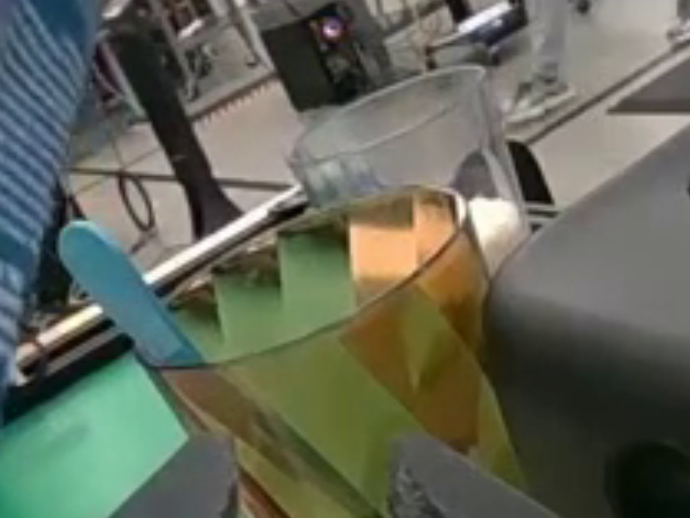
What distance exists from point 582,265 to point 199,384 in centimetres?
10.5

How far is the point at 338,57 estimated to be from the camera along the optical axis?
403.2cm

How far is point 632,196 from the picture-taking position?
0.657 feet

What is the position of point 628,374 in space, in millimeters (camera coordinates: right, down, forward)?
(38, 16, 152)

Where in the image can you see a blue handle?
(123, 301)

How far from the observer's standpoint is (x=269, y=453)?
25.6 centimetres

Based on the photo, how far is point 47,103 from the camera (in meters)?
0.326

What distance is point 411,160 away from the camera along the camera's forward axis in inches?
19.95

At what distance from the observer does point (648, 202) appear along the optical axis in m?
0.195

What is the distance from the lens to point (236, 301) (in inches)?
12.18

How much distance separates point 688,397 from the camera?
0.145 meters

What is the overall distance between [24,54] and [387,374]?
0.158 metres

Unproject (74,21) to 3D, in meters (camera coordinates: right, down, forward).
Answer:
(-0.089, -0.078, 0.344)

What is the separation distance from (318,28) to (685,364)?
4025mm
